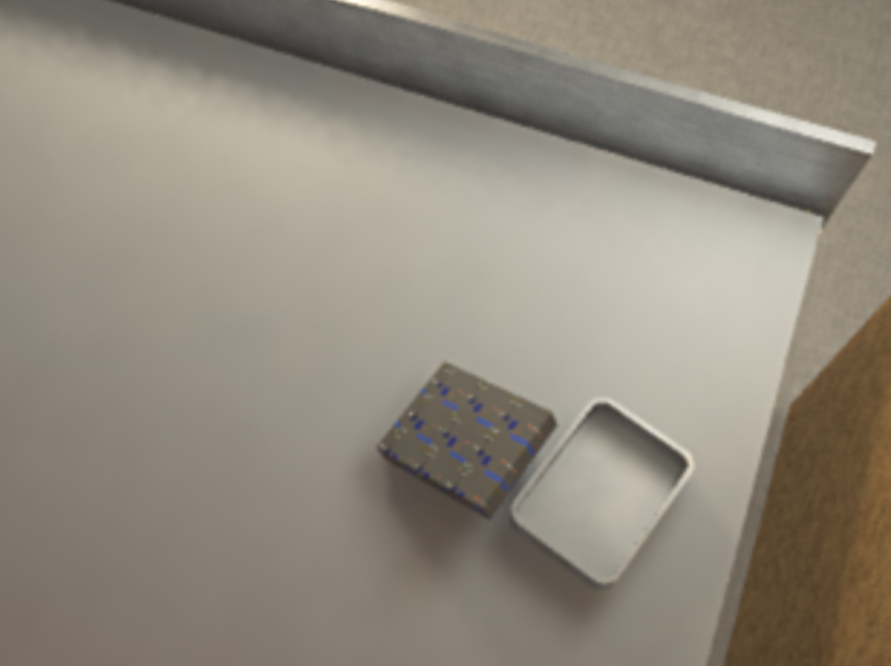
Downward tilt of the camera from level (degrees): 65°
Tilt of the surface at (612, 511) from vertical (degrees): 90°
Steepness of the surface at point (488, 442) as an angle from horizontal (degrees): 22°
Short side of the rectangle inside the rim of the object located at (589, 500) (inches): 5.4 inches
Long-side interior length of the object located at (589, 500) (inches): 7.3 inches
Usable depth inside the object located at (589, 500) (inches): 1.5 inches
